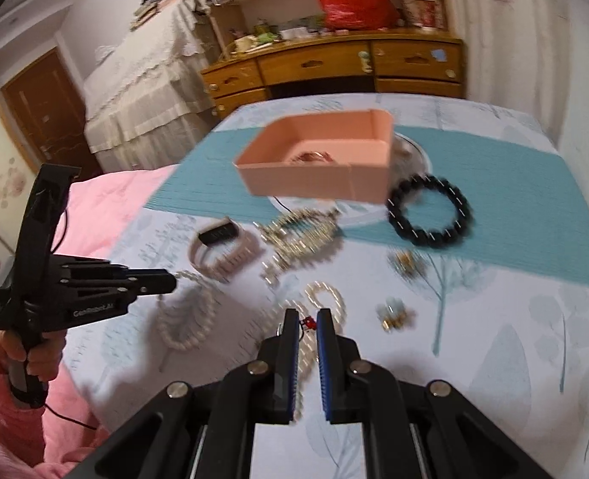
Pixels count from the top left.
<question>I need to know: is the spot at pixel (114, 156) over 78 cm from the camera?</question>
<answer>Yep.</answer>
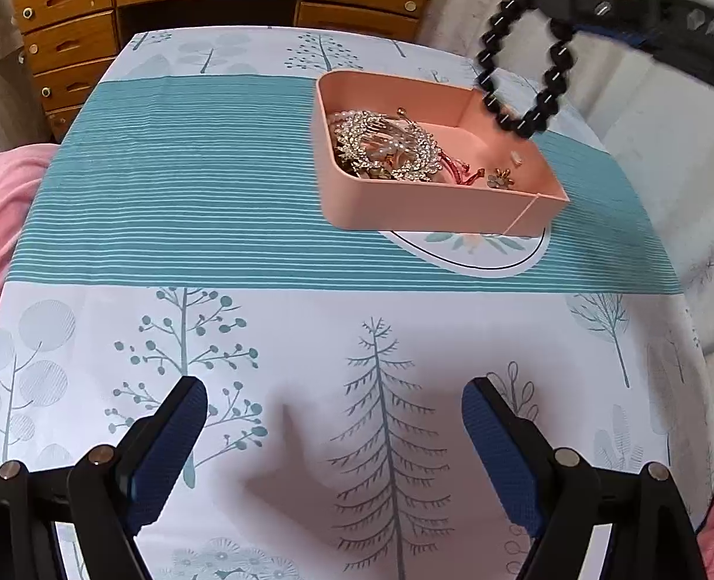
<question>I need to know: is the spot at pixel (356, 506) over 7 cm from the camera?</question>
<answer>Yep.</answer>
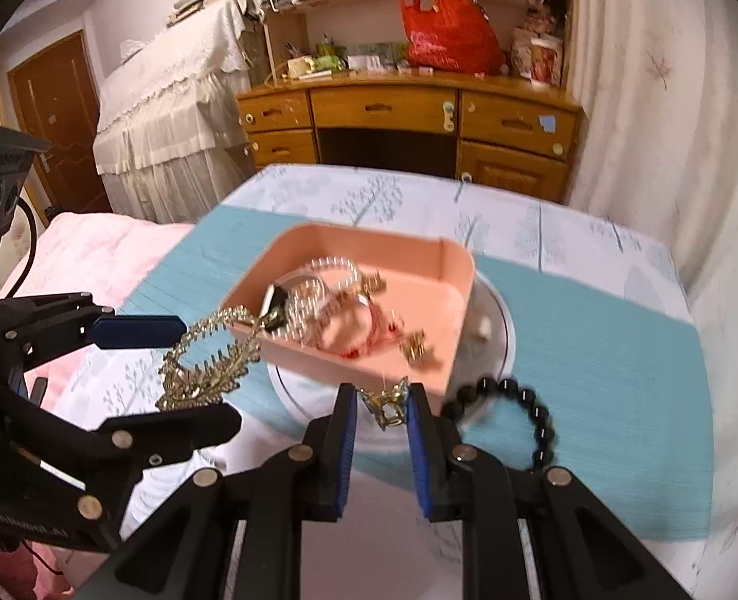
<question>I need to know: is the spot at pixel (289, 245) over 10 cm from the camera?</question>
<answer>Yep.</answer>
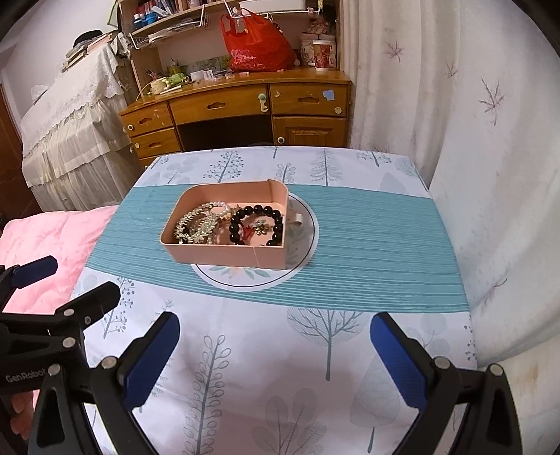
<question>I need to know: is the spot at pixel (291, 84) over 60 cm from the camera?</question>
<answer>Yep.</answer>
